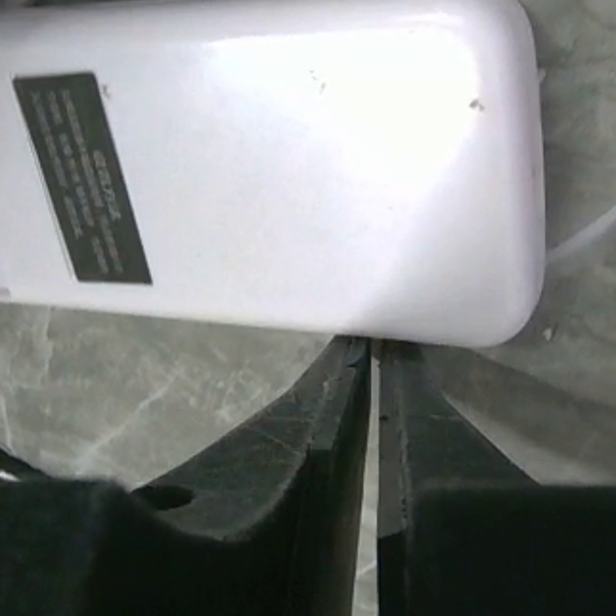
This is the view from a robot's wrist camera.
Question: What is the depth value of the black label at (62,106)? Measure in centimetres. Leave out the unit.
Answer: 13.2

